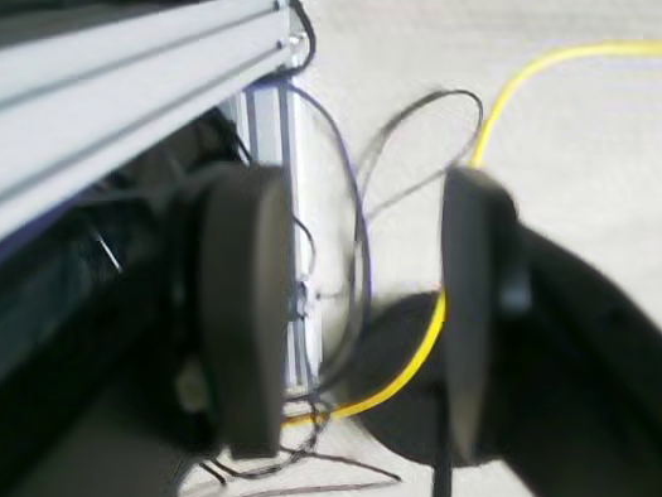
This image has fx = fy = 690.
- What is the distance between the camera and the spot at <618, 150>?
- approx. 63.3 centimetres
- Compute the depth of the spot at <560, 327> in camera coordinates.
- approx. 8.1 centimetres
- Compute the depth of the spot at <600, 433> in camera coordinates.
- approx. 7.1 centimetres
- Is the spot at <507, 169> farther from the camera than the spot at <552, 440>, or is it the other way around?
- the spot at <507, 169>
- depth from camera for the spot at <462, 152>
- approx. 66.2 centimetres
